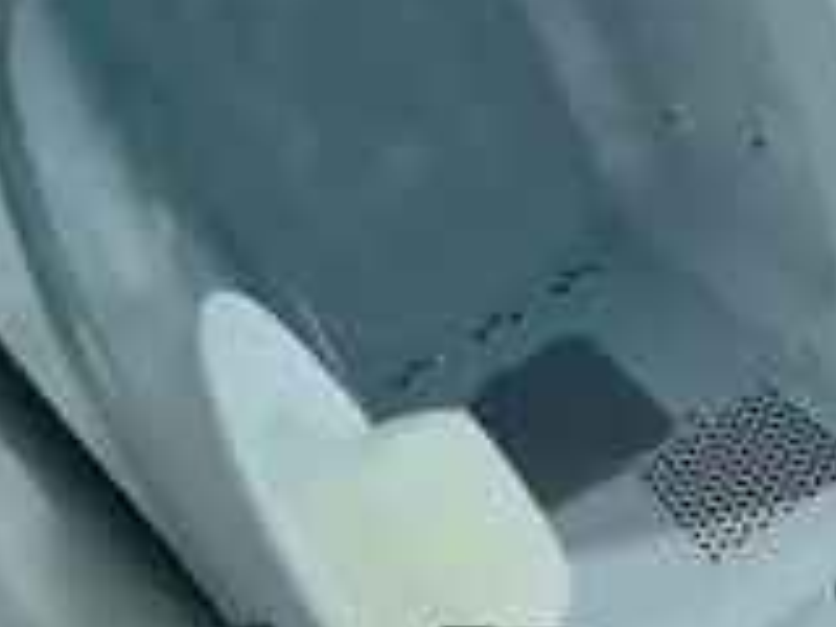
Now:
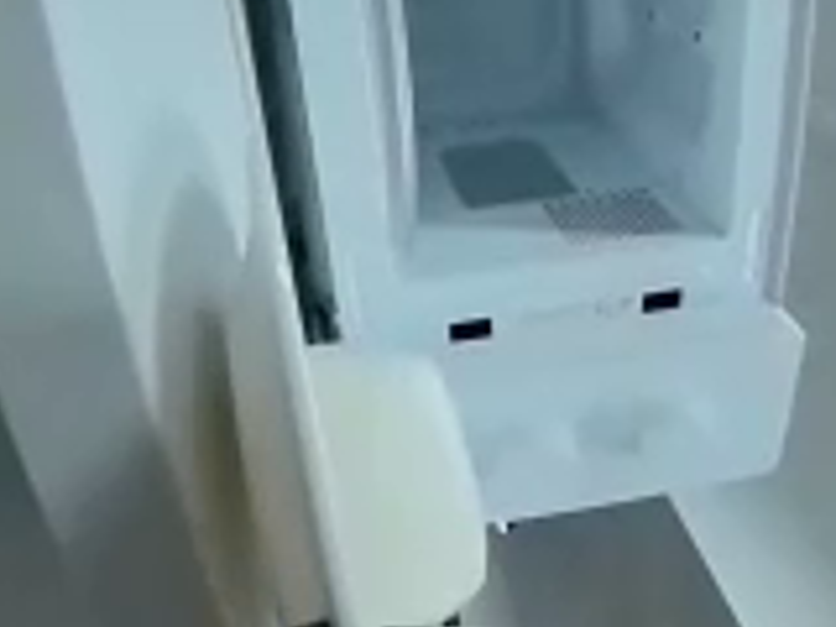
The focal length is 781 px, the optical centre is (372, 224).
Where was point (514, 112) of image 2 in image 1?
[535, 285]
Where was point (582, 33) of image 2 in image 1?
[585, 155]
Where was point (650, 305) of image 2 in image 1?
out of view
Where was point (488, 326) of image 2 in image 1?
out of view
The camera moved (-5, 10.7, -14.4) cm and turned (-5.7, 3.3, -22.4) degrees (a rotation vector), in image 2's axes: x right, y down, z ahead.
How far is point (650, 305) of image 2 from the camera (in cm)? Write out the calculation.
Match in image 1: out of view, so can't triangulate
Depth ≈ 39.4 cm
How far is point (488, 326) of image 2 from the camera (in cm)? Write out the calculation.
Match in image 1: out of view, so can't triangulate
Depth ≈ 39.0 cm
